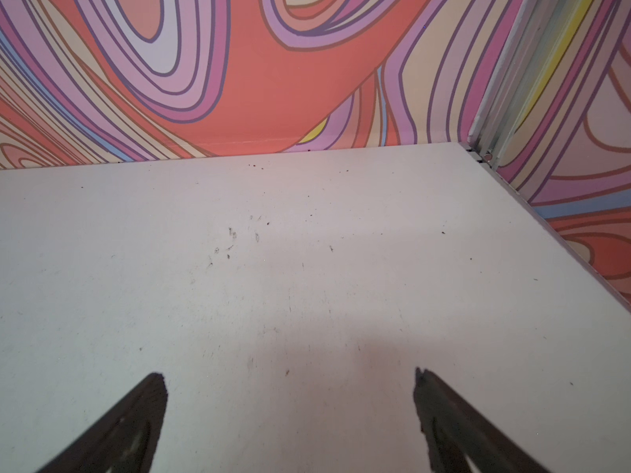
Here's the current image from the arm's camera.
The depth of point column 463, row 266 minus the depth of point column 383, row 415 comes out to 7.9 cm.
Between point column 11, row 165 and point column 49, row 224, the object deeper in the scene is point column 11, row 165.
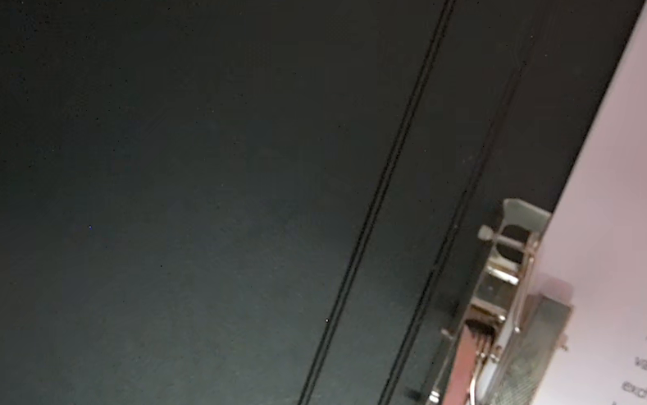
Between point column 635, row 228 and point column 89, row 59, the object deeper in the scene is point column 89, row 59.
